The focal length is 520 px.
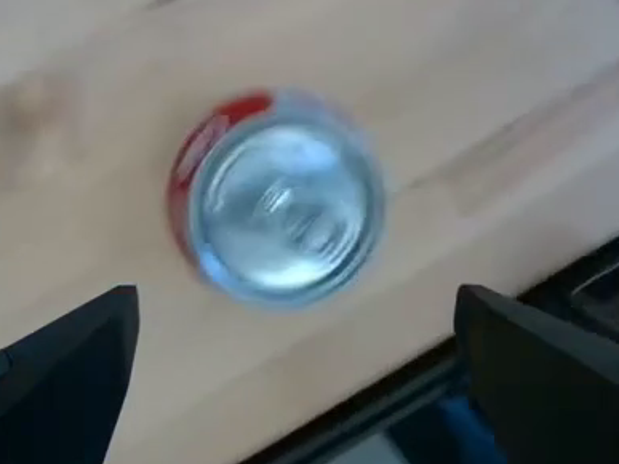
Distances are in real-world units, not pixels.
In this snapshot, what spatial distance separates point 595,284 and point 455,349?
8.3cm

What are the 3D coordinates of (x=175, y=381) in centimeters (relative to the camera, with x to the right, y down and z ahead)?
(-7.3, 8.1, 27.5)

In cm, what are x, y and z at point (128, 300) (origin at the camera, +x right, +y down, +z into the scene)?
(-3.5, 1.3, 9.8)

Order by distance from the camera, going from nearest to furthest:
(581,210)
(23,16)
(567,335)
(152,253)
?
(567,335), (23,16), (152,253), (581,210)

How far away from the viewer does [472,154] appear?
288 millimetres

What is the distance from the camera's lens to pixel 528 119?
0.292 m

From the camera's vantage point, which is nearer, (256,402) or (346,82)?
(346,82)

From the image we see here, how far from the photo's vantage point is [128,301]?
0.098 m

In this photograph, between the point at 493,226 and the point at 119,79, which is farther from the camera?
the point at 493,226

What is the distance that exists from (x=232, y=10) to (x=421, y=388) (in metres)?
0.231

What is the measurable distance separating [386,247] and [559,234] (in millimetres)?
105

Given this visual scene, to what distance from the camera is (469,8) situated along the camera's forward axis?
267 millimetres

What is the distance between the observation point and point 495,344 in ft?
0.308

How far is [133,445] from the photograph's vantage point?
0.278 m

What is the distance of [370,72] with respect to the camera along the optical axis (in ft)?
0.858

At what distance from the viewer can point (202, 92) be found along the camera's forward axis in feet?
0.791

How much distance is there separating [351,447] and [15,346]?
0.269 m
